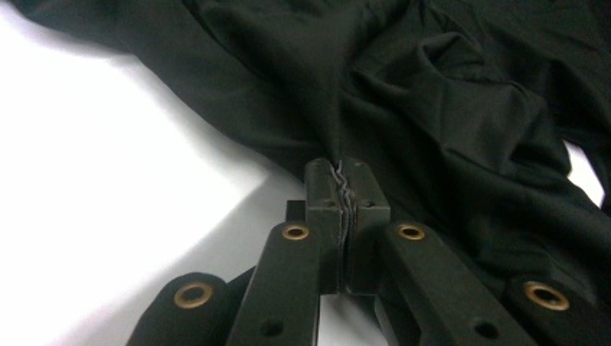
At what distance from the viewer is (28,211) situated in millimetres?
113

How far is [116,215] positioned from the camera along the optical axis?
12.0cm

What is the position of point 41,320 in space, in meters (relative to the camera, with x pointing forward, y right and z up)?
(0.102, -0.087, -0.048)

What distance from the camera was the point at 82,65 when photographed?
140mm

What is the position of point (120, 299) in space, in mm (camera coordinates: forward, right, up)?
(110, -65, -44)

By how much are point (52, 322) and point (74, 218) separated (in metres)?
0.035

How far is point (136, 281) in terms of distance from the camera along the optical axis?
4.44 inches

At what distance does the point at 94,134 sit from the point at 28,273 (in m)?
0.056

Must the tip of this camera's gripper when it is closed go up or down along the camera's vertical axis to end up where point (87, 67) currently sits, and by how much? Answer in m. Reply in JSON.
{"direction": "up", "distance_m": 0.055}

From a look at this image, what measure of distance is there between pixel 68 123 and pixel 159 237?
62 millimetres

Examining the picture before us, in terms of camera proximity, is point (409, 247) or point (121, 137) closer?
point (409, 247)

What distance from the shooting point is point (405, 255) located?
6.7 cm

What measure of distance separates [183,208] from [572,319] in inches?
4.77

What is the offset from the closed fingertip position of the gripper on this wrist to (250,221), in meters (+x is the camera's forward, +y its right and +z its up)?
(0.018, -0.033, -0.012)

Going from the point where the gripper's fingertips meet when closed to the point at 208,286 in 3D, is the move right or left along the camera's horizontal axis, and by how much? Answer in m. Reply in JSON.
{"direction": "left", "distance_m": 0.028}

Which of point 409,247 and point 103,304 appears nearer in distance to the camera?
point 409,247

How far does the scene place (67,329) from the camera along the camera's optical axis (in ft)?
0.336

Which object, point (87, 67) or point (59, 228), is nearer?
point (59, 228)

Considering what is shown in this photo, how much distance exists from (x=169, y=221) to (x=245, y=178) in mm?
35

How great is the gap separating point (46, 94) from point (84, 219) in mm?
59

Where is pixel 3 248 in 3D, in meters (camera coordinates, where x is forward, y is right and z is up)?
(0.106, -0.103, -0.026)

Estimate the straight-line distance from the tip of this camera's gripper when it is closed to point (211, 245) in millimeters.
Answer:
53

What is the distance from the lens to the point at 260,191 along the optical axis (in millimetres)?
134

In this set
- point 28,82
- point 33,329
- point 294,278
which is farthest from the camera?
point 28,82

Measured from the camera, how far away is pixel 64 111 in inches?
5.11

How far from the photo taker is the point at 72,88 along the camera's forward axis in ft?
0.441

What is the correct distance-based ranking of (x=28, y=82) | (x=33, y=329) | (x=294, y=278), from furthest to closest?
(x=28, y=82)
(x=33, y=329)
(x=294, y=278)
